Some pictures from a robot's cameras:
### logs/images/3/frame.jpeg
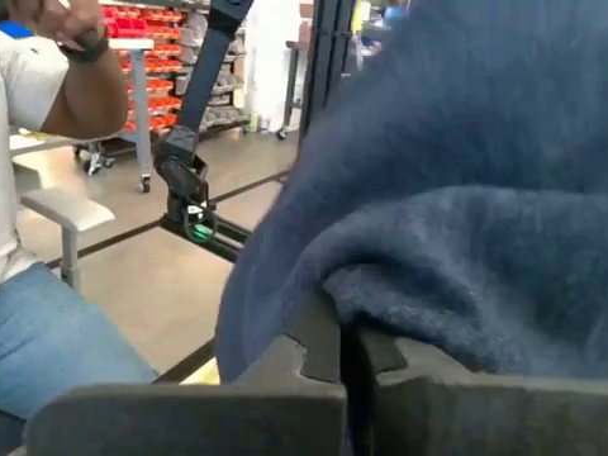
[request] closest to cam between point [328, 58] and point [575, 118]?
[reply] Point [575, 118].
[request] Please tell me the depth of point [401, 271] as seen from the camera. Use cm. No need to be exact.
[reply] 9 centimetres.
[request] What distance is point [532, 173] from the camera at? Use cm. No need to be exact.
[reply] 9 centimetres.
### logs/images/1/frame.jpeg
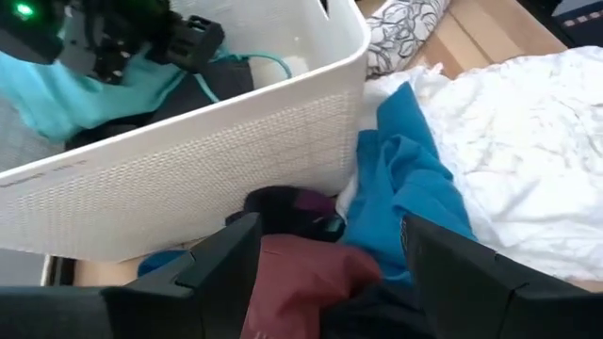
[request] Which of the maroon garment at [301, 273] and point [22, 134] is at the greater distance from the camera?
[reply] Point [22, 134].
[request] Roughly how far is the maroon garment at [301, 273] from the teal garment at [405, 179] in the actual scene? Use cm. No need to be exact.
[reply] 13 centimetres.
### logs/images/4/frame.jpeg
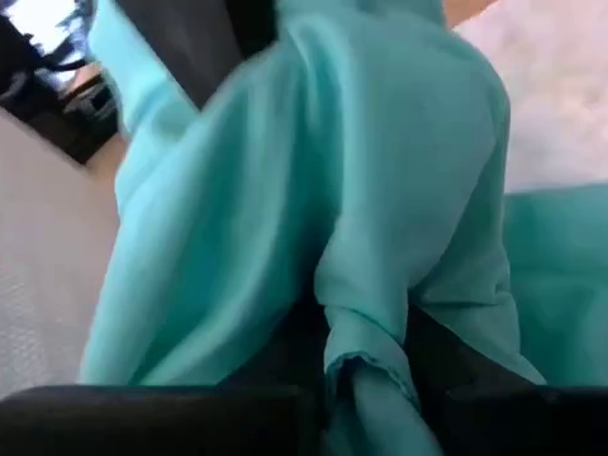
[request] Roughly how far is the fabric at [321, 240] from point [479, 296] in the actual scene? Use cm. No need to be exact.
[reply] 5 centimetres.
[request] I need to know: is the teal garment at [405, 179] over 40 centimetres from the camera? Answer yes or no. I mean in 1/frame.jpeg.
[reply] No.
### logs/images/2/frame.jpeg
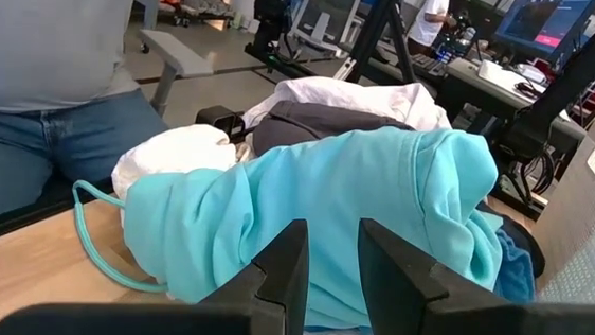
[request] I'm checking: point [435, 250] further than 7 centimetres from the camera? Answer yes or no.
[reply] Yes.
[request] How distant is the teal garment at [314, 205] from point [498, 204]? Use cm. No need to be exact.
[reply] 61 centimetres.
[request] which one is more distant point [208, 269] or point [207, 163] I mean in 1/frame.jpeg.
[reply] Point [207, 163].
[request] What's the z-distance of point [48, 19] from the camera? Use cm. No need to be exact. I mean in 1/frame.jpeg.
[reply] 21 centimetres.
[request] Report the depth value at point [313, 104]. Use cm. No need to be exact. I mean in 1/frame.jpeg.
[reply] 21 centimetres.
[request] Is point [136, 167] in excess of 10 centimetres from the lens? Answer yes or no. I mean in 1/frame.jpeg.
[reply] Yes.
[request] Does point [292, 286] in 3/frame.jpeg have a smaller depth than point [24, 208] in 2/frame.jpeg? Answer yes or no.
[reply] Yes.
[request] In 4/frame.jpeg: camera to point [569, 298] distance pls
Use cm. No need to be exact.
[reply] 14 centimetres.
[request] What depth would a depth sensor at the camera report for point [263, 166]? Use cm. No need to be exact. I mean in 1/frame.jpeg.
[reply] 26 centimetres.
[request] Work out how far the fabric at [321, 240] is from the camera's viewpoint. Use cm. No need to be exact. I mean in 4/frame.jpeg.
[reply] 9 centimetres.
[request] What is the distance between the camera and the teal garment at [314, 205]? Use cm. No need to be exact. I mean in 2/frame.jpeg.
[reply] 21 centimetres.
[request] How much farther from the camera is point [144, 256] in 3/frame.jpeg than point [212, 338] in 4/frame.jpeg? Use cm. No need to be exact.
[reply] 193 centimetres.
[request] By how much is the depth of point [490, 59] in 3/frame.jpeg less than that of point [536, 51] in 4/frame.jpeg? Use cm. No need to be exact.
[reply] 14 centimetres.
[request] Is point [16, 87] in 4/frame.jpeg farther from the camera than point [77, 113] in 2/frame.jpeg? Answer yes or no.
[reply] No.
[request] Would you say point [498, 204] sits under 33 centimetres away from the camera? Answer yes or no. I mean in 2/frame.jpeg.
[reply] No.
